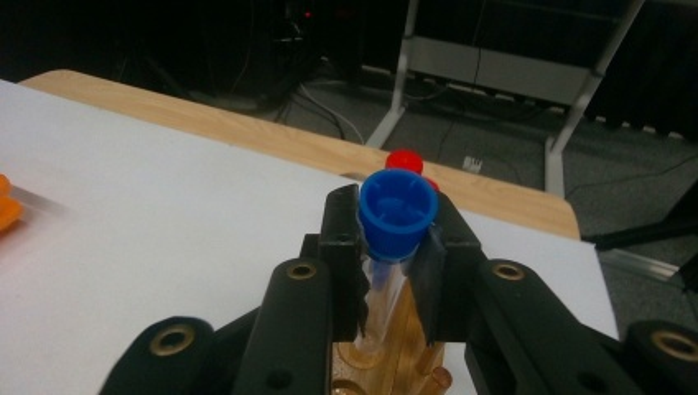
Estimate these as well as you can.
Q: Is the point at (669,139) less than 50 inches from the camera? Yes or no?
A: no
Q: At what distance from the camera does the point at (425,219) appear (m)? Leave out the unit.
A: 0.084
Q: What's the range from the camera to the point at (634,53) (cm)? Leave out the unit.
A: 162.2
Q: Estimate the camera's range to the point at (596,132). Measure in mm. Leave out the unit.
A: 1819
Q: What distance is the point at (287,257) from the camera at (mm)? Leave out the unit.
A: 306
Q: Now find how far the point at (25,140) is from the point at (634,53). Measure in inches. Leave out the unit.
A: 84.8
